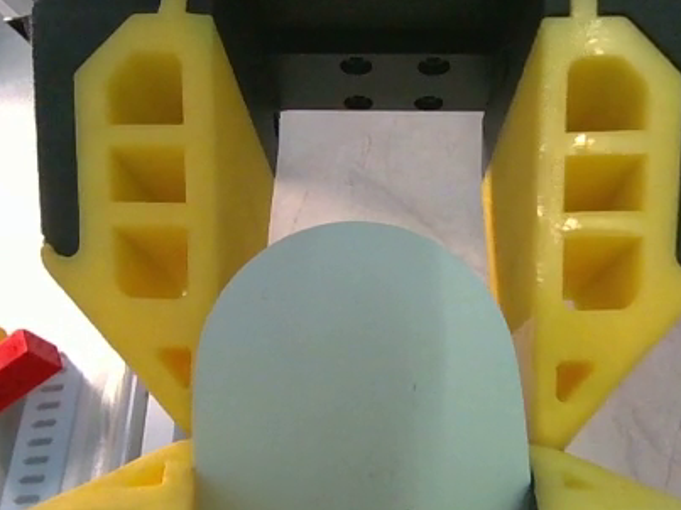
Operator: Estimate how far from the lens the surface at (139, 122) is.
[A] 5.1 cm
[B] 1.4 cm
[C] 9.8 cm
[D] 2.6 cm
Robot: C
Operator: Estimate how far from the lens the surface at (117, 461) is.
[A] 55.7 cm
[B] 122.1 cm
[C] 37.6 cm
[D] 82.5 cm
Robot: C
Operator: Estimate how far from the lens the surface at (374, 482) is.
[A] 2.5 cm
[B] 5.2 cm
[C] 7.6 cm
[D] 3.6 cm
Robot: C
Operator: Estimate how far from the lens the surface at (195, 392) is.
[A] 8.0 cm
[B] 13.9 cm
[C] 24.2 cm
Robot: A
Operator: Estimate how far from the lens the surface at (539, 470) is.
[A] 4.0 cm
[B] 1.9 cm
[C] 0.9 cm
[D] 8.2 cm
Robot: D
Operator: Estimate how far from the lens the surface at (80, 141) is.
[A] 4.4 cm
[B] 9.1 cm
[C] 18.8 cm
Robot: B
